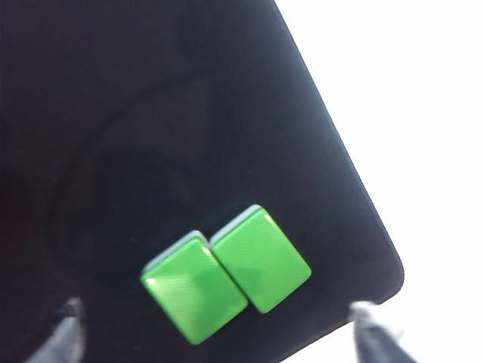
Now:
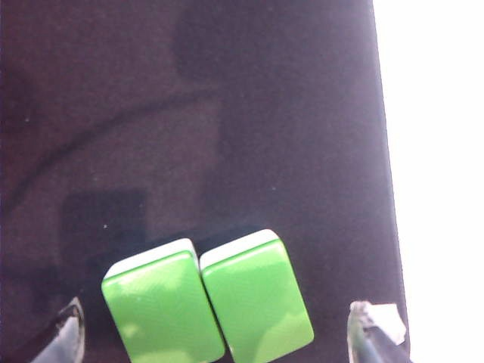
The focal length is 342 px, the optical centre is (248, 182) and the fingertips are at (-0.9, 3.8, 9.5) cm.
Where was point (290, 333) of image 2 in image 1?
[292, 274]
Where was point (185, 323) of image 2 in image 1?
[210, 288]
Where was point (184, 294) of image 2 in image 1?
[203, 267]
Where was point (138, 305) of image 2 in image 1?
[172, 285]
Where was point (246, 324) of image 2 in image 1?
[255, 277]
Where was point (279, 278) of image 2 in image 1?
[270, 236]
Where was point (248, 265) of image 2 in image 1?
[244, 232]
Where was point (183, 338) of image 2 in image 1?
[212, 300]
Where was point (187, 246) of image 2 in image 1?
[196, 234]
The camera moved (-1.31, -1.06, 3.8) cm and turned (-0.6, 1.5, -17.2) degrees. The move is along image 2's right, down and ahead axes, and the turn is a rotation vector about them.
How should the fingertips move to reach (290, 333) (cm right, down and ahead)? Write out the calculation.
In image 1: (292, 274)
Lens distortion: small
Corrected for the turn = (292, 274) rotated by (0.6, -1.5, 17.2) degrees = (254, 278)
Shift in y = 278 − 333 = -55 px
Pixels from centre = 278 − 182 = 96 px
Depth = (focal length × move down − pixels from centre × move ahead) ÷ shift = (342 × (-1.06) − 96 × 3.8) ÷ (-55) = (-362.52 − 364.8) ÷ (-55) = -727.32 ÷ (-55) = 13.2 cm
Right of the camera = (x − centre x) × depth ÷ focal length = (290 − 248) × 13.2 ÷ 342 = 1.6 cm
Down from the camera = (y − centre y) × depth ÷ focal length = (333 − 182) × 13.2 ÷ 342 = 5.8 cm
Offset = (right, down, depth) − fingertips = (1.6, 5.8, 13.2) − (-0.9, 3.8, 9.5) = (2.5, 2.0, 3.7) cm
Would closing now pinch that exact spot? no
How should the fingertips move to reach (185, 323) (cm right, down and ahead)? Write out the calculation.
In image 1: (210, 288)
Lens distortion: small
Corrected for the turn = (210, 288) rotated by (0.6, -1.5, 17.2) degrees = (172, 267)
Shift in y = 267 − 323 = -56 px
Pixels from centre = 267 − 182 = 85 px
Depth = (focal length × move down − pixels from centre × move ahead) ÷ shift = (342 × (-1.06) − 85 × 3.8) ÷ (-56) = (-362.52 − 323) ÷ (-56) = -685.52 ÷ (-56) = 12.2 cm
Right of the camera = (x − centre x) × depth ÷ focal length = (185 − 248) × 12.2 ÷ 342 = -2.2 cm
Down from the camera = (y − centre y) × depth ÷ focal length = (323 − 182) × 12.2 ÷ 342 = 5.0 cm
Offset = (right, down, depth) − fingertips = (-2.2, 5.0, 12.2) − (-0.9, 3.8, 9.5) = (-1.3, 1.2, 2.7) cm
Would closing now pinch that exact spot? no
